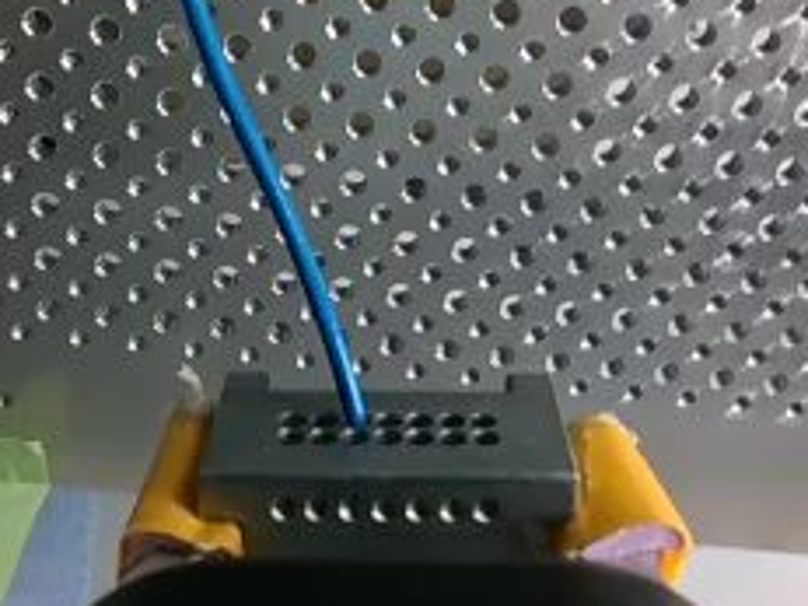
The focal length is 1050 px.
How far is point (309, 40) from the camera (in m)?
0.322
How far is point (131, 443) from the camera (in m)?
0.395
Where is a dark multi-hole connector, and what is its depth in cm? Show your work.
Position in the image: (386, 446)
Endpoints: (201, 463), (572, 468)
Size in pixels = √((572 − 201)² + (468 − 463)²) = 371 px
Real size ≈ 4.2 cm
Depth = focal length × real size / size in pixels = 1050 × 4.2 / 371 = 11.9 cm
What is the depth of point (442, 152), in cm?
34.0
